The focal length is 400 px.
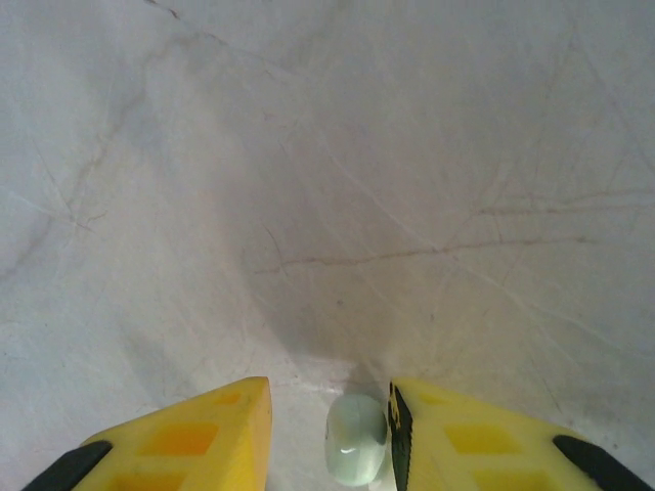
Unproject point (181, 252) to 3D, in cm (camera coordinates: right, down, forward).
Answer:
(-3.9, 0.1, 11.1)

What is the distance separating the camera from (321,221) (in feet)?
0.304

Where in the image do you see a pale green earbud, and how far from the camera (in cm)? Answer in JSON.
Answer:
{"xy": [357, 438], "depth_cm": 9.1}

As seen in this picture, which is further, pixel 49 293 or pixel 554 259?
pixel 49 293

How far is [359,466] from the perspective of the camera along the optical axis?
3.61 inches

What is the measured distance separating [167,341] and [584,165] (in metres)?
0.116

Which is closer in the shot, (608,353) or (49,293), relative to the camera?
(608,353)

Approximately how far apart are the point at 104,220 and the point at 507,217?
109 millimetres

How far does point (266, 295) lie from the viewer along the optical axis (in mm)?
104

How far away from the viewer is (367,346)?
9.7cm

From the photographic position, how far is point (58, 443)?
0.531 feet

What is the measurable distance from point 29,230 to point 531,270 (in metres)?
0.151

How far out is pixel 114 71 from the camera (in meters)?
0.104

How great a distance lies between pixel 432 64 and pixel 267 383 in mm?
73

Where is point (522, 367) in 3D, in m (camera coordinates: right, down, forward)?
(0.042, 0.025, 0.084)

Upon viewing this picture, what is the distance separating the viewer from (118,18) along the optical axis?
0.328 feet

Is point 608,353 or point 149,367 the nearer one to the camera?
point 608,353

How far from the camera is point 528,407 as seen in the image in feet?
0.280
